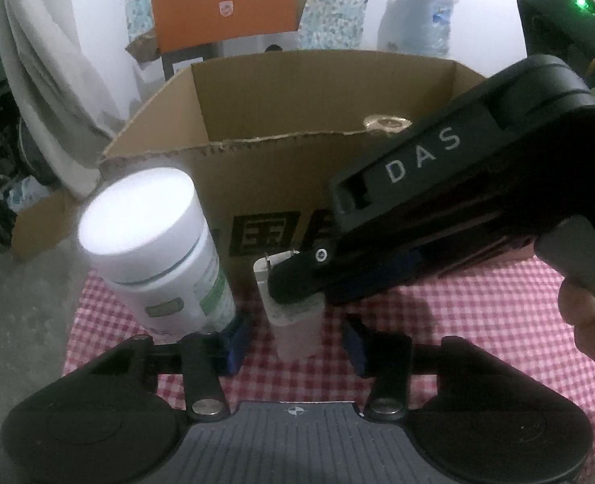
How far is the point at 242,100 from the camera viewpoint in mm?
298

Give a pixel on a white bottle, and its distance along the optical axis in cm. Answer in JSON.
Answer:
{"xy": [156, 257], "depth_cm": 9.4}

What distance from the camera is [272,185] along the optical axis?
0.136 m

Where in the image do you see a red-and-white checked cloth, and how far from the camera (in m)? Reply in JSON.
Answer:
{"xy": [477, 326], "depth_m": 0.172}

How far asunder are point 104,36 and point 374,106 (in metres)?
1.256

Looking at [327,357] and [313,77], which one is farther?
[313,77]

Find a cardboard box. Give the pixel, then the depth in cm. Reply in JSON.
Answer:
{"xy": [280, 173], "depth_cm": 13.1}

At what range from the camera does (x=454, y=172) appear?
5.3cm

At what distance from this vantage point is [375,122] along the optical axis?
276mm

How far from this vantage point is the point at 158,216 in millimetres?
98

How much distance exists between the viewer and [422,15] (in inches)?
43.23

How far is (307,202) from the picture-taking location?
14.6cm

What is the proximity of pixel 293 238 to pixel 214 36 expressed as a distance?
870 mm

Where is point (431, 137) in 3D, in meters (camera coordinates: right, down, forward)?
(0.029, -0.023, 0.058)

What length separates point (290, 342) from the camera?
14.5 centimetres

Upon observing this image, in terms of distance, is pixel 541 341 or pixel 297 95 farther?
pixel 297 95

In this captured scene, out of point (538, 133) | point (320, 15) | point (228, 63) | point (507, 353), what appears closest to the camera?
point (538, 133)

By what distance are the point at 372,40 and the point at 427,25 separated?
0.341 metres

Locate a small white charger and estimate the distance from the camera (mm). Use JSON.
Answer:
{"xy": [296, 318], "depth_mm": 132}

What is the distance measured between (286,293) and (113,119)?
122.6cm

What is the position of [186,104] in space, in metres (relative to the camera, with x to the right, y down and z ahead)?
(-0.104, -0.130, 0.250)
